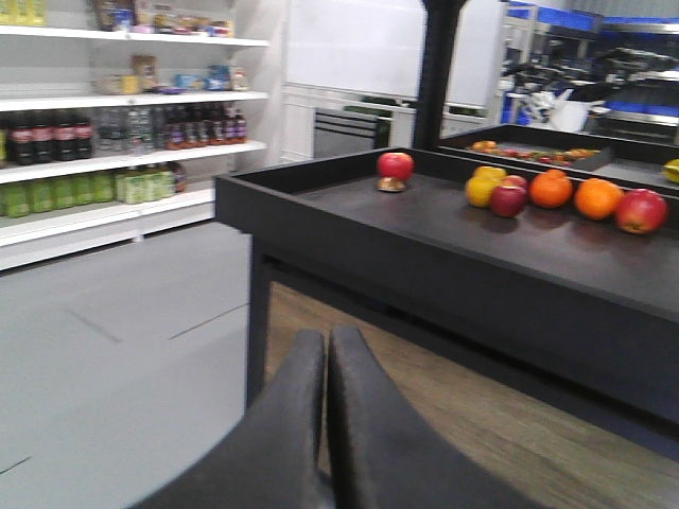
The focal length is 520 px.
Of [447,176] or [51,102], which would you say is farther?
[51,102]

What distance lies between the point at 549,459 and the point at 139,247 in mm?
2257

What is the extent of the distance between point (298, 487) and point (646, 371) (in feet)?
2.281

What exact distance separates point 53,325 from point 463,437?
157.6 cm

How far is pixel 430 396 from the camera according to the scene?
0.942 meters

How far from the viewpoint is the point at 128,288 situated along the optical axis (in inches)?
87.21

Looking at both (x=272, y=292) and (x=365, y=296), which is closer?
(x=365, y=296)

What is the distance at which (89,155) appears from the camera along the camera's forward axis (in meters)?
2.599

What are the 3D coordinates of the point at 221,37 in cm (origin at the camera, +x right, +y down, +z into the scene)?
(-58.5, -106.3, 288.5)

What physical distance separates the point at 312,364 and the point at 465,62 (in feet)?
7.265

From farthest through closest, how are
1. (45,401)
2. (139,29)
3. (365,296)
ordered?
(139,29) > (45,401) > (365,296)

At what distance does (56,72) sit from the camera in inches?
101.23

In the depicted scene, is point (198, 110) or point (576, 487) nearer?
point (576, 487)

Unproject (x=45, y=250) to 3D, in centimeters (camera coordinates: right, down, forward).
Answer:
(-127.5, 8.6, 238.2)

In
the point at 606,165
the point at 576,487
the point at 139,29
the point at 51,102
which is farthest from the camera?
the point at 139,29

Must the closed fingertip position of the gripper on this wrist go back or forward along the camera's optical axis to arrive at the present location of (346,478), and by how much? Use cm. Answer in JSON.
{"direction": "back", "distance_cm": 4.1}

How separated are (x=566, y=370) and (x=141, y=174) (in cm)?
244.2

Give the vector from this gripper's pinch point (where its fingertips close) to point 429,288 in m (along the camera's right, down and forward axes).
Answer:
(0.157, 0.059, 0.700)

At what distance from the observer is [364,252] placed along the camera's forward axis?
887 millimetres

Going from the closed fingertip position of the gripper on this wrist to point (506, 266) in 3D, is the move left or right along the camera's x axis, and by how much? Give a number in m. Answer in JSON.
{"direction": "right", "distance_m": 0.247}

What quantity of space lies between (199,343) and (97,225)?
104.1 cm

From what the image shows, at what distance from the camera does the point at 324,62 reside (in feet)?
8.611

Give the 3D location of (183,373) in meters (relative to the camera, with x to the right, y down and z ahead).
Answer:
(-0.461, 0.451, 1.673)

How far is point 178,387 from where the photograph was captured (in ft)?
5.268

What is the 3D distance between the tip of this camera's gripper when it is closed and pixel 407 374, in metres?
0.888

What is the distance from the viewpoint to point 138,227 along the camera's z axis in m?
2.713

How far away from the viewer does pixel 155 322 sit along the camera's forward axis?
1965 millimetres
